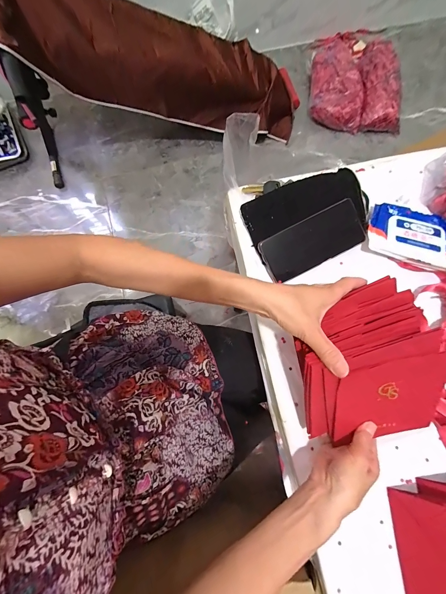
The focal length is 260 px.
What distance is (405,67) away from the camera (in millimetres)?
1510

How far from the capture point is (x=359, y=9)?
1387mm

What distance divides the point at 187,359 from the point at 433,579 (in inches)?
17.52

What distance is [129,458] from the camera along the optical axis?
369mm

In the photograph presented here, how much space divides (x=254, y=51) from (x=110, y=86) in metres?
0.904

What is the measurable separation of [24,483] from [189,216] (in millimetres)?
1270

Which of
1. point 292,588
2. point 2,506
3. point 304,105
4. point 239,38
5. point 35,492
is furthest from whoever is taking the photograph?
point 304,105

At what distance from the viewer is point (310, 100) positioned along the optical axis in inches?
56.08

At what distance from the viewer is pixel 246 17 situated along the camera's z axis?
126.8 centimetres

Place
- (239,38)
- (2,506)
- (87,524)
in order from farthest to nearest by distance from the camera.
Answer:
(239,38) → (87,524) → (2,506)

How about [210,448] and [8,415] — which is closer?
[8,415]

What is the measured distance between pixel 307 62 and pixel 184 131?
2.605 feet

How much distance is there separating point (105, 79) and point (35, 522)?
135.0cm

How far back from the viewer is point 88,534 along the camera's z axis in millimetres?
222

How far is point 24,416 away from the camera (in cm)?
21.2

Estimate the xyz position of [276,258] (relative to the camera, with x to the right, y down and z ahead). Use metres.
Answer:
(0.087, -0.063, 0.423)

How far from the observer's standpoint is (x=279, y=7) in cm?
129.5

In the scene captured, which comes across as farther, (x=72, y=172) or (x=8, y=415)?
(x=72, y=172)

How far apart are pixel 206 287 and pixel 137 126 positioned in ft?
5.383

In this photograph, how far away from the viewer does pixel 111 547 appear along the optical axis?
266mm

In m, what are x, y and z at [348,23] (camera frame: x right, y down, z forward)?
(0.696, -1.511, 1.432)

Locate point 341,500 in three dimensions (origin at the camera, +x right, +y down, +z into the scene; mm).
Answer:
(133, 228, 290)

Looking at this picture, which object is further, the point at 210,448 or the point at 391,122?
the point at 391,122
